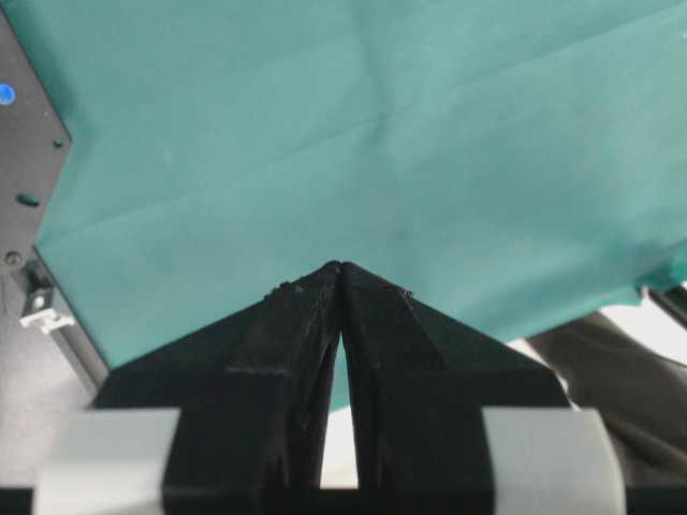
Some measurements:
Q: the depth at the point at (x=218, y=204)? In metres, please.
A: 0.457
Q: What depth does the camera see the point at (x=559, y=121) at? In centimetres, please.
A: 49.6
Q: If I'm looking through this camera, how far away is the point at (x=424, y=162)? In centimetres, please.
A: 48.2
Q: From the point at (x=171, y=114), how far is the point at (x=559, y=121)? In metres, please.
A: 0.275
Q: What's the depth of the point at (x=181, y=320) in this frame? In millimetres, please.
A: 497
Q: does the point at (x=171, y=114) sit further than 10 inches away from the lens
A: yep
